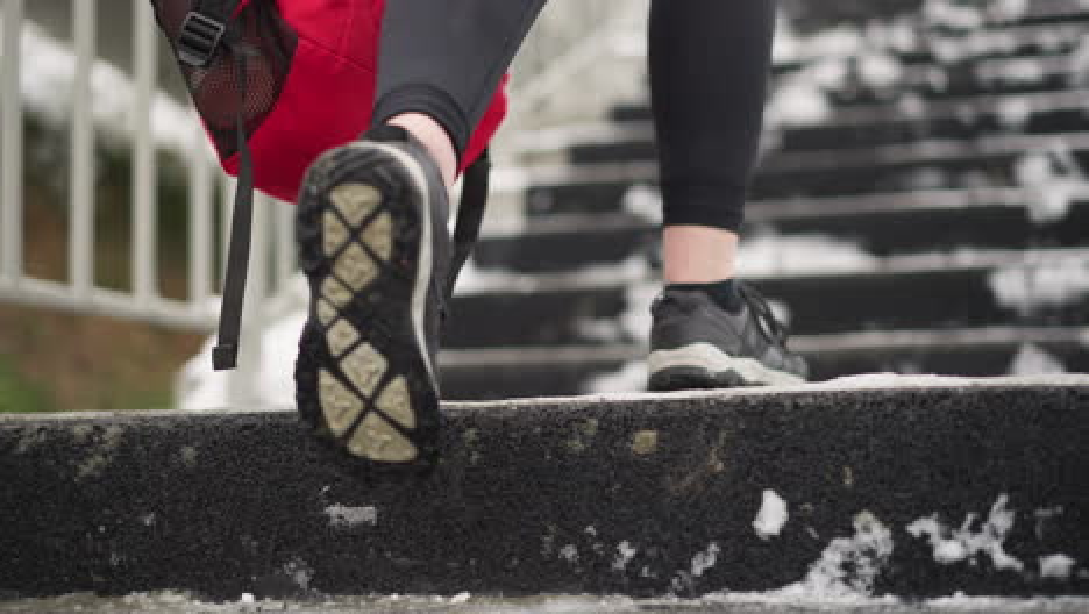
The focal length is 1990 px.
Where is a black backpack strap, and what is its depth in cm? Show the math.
Location: (236, 238)
Edges: (229, 368), (245, 52)
Apparent size = √((245 - 229)² + (368 - 52)²) = 316 px
Actual size ≈ 25.9 cm
Depth = focal length · actual size / apparent size = 1990 · 25.9 / 316 = 163.1 cm
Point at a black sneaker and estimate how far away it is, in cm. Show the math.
Location: (373, 298)
Edges: (373, 461), (375, 129)
Apparent size = √((375 - 373)² + (461 - 129)²) = 332 px
Actual size ≈ 24.0 cm
Depth = focal length · actual size / apparent size = 1990 · 24.0 / 332 = 143.9 cm
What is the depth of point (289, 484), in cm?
163.6
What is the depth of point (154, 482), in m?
1.669
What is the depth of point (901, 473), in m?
1.535
